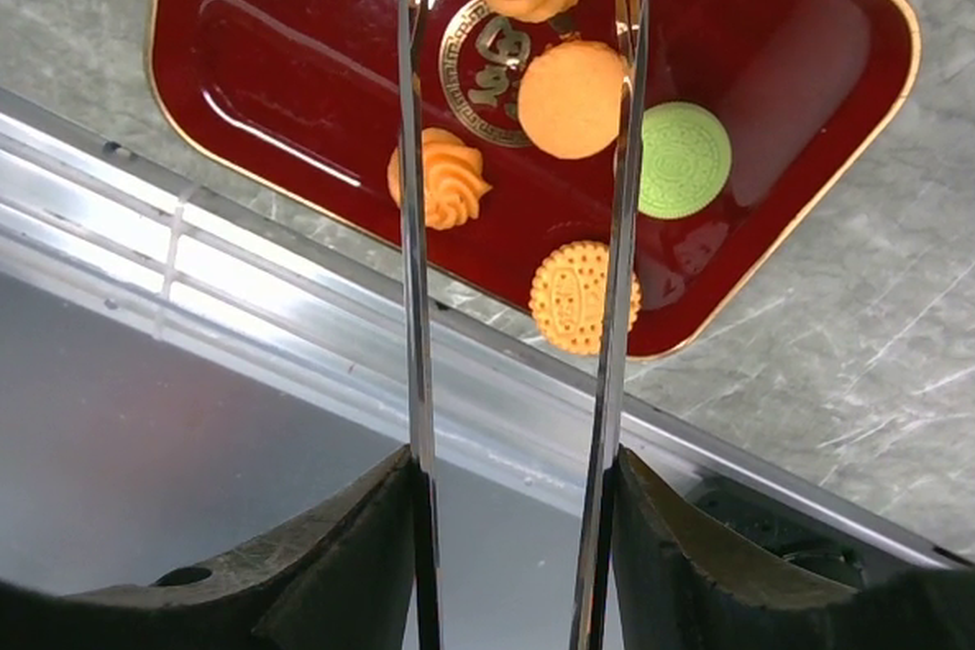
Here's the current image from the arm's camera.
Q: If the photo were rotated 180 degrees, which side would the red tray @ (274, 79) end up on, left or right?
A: right
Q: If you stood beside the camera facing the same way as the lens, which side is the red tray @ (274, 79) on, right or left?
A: left
